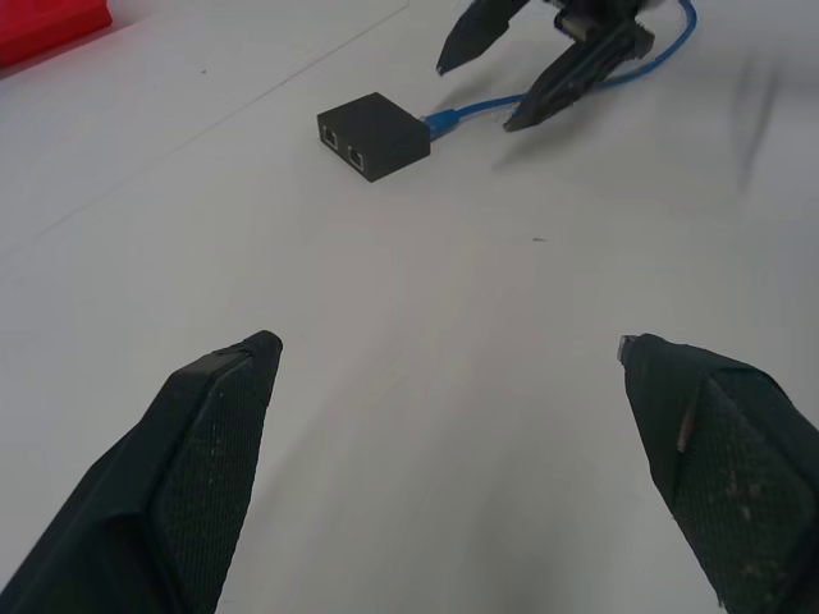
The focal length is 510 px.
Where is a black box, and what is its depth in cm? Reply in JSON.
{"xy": [374, 134], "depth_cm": 28.8}
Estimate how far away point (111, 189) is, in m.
0.291
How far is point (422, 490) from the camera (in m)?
0.167
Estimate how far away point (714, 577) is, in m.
0.072
